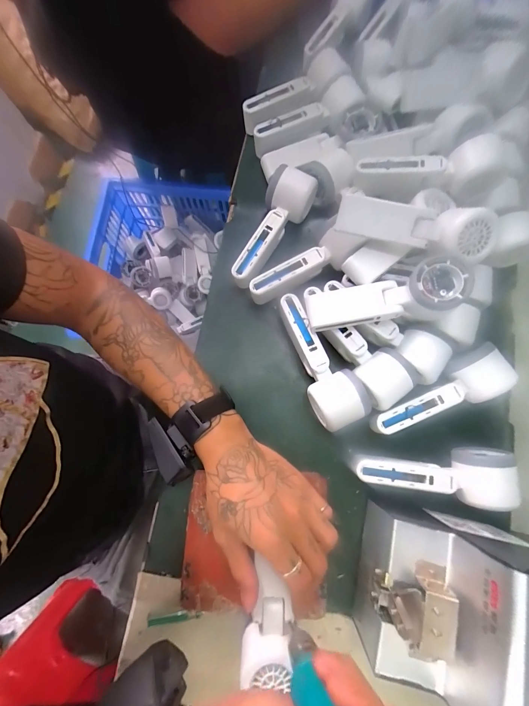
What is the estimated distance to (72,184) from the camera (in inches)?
44.06

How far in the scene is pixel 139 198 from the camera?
81.0 centimetres

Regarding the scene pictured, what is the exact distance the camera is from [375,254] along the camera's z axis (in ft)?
1.105

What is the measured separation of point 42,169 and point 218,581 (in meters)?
1.367

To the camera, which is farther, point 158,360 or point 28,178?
point 28,178

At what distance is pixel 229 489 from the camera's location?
26.8 centimetres

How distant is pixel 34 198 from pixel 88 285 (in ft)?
3.754

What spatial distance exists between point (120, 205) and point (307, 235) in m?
0.623

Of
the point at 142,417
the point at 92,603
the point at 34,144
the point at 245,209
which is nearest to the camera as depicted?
the point at 245,209

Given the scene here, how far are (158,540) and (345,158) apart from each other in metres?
0.532

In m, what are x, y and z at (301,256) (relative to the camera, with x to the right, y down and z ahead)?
(0.046, -0.119, 0.362)

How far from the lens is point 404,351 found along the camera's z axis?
335 mm

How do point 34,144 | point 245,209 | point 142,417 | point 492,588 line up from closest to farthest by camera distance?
1. point 492,588
2. point 245,209
3. point 142,417
4. point 34,144

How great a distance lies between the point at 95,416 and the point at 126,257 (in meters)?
0.637

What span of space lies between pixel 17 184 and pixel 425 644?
155.1 cm

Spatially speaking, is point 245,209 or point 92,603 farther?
point 92,603

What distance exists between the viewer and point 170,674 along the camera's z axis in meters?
0.206

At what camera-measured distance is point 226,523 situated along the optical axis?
0.851 feet

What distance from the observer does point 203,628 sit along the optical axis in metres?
0.342

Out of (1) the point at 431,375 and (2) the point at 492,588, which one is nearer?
(2) the point at 492,588

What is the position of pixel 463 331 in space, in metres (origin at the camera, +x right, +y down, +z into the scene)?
(0.229, -0.025, 0.338)

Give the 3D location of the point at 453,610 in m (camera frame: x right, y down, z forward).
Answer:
(0.149, 0.203, 0.231)

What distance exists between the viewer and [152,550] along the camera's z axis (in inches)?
13.21
